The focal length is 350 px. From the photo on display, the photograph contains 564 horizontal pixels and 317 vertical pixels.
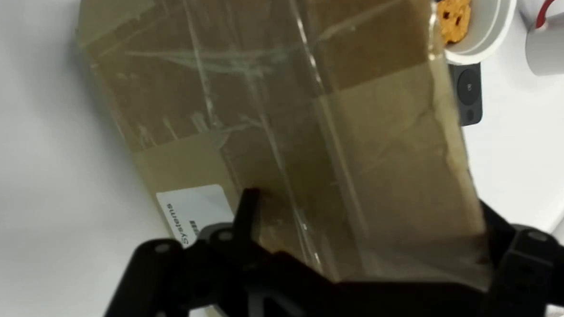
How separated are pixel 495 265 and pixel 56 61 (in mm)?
233

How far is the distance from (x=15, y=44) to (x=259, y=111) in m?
0.154

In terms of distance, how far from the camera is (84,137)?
0.673 ft

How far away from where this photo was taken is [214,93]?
0.141 metres

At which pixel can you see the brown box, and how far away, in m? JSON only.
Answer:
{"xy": [265, 107], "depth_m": 0.130}

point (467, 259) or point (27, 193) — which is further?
point (27, 193)

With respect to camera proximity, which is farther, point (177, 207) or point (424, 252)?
point (177, 207)

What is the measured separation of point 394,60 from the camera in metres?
0.100

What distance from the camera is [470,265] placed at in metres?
0.114

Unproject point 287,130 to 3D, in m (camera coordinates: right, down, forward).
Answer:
(0.002, -0.010, 0.129)

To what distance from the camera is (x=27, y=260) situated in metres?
0.195

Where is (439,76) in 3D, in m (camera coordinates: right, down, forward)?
(0.044, -0.023, 0.097)

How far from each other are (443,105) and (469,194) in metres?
0.029

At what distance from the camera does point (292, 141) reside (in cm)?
12.9

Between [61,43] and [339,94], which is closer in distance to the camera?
[339,94]

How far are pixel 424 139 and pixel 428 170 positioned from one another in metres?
0.010

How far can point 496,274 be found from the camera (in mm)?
89

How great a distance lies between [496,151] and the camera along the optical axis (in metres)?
0.419
